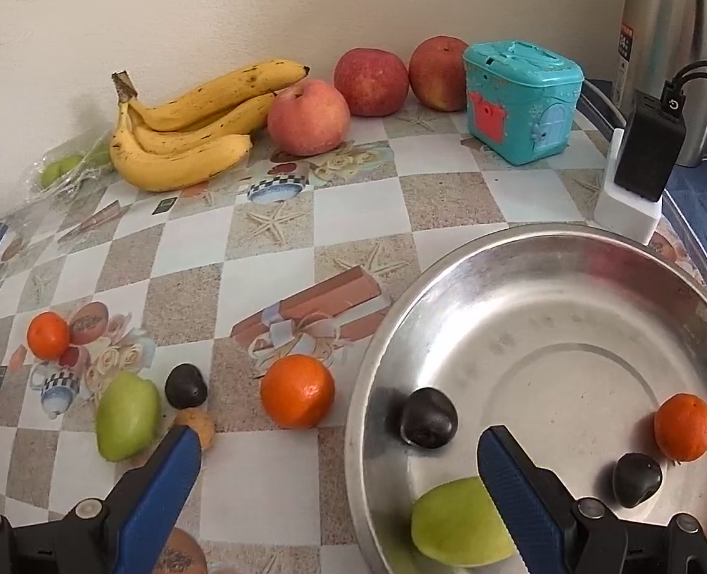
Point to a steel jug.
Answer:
(670, 22)

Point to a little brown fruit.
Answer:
[199,426]

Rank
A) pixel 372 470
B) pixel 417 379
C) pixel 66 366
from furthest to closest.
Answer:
1. pixel 66 366
2. pixel 417 379
3. pixel 372 470

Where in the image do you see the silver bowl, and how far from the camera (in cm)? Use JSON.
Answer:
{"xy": [557, 272], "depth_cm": 20.1}

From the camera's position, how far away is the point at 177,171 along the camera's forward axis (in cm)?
31.5

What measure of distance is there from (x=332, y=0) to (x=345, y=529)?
458 millimetres

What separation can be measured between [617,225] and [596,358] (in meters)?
0.110

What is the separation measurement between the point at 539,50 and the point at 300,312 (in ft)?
0.896

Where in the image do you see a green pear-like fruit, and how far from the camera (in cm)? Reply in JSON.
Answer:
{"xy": [127, 416], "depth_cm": 17.0}

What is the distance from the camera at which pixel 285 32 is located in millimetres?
351

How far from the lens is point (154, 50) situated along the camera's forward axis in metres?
0.343

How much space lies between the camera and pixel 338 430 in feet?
0.596

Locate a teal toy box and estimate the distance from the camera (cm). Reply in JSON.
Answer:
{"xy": [523, 100], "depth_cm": 23.0}

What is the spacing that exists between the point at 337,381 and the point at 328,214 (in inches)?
4.98

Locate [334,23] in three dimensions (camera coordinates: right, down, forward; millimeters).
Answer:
(-17, -291, 348)

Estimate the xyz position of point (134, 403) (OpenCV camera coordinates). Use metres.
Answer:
(-0.117, 0.060, 0.174)

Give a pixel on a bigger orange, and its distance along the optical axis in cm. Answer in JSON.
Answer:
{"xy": [298, 391], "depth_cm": 16.5}

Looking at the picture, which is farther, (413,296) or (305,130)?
(305,130)

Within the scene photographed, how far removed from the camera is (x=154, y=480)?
0.245 ft

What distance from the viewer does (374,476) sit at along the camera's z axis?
0.468ft

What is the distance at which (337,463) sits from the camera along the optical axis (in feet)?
0.562

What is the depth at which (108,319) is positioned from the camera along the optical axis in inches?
9.96

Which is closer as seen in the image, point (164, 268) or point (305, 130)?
point (164, 268)
